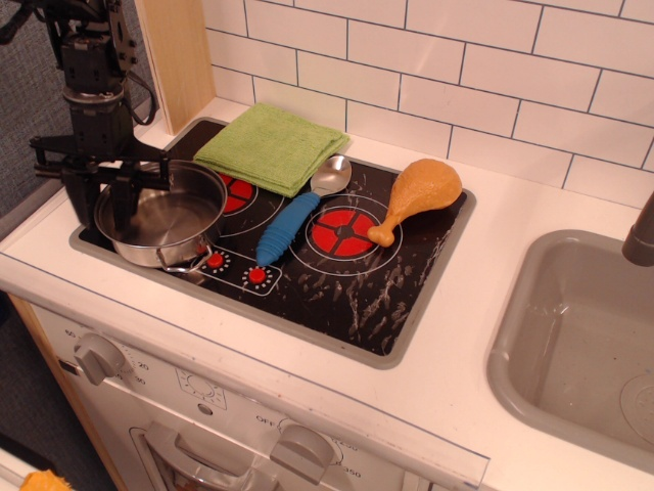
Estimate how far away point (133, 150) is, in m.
0.461
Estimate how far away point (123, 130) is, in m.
0.465
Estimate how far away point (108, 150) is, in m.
0.449
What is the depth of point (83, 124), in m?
0.438
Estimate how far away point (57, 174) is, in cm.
46.9
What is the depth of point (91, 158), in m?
0.450
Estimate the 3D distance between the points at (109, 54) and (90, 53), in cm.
1.4
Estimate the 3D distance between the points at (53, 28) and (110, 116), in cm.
6.5
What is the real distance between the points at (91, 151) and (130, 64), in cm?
6.8
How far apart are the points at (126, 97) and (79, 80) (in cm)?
4.7
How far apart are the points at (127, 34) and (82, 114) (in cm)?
6.4
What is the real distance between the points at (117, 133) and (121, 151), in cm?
1.4
